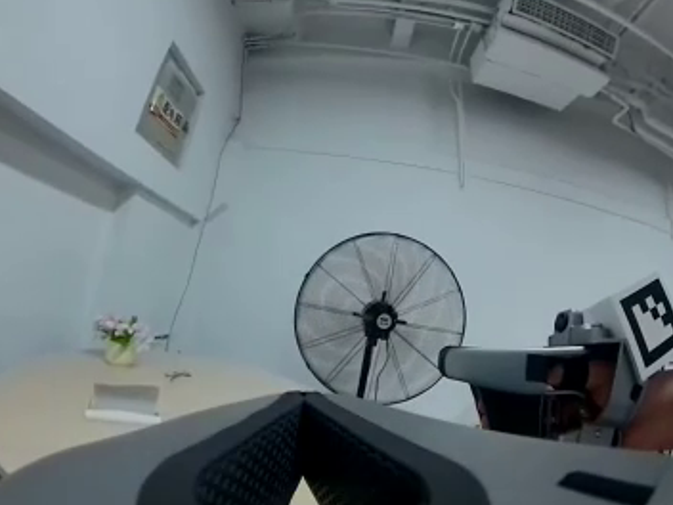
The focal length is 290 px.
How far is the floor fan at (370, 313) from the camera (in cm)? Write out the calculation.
Physical size: about 76.8 cm
Edges: (297, 297), (461, 334)
Size in pixels = sqrt((461 - 297)^2 + (334 - 297)^2) = 168 px
Depth = focal length * physical size / size in pixels = 290 * 76.8 / 168 = 132.6 cm
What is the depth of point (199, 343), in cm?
187.9
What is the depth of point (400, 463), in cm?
6.4
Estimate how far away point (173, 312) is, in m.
1.845
